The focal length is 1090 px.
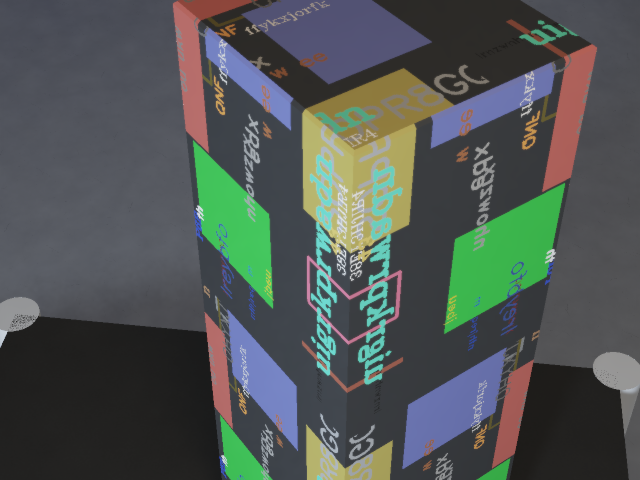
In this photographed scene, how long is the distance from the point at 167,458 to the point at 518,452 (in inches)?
5.15

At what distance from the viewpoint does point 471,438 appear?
1.019ft

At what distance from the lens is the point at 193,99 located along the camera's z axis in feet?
0.860

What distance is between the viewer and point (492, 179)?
241 millimetres

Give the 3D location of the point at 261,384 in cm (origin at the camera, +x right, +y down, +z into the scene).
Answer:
(-1.6, 4.0, 30.3)

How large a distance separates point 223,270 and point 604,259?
6.041ft

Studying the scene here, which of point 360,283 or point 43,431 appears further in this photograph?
point 43,431

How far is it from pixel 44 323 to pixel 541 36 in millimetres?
282

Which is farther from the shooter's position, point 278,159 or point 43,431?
point 43,431

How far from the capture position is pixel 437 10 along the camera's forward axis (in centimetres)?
24.6

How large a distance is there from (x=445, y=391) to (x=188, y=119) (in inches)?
3.81

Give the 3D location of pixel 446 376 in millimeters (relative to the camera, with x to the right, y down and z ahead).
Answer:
(33, 35, 281)

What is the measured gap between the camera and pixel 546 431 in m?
0.413

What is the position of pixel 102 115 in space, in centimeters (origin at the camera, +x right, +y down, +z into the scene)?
(-47.7, -27.3, 238.0)

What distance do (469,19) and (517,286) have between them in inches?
2.81

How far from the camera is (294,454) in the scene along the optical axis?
0.304m

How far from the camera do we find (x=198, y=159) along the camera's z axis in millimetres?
275

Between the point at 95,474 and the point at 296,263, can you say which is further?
the point at 95,474

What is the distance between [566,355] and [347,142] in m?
1.725

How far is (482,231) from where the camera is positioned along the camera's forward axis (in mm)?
251

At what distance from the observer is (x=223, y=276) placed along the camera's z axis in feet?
0.964
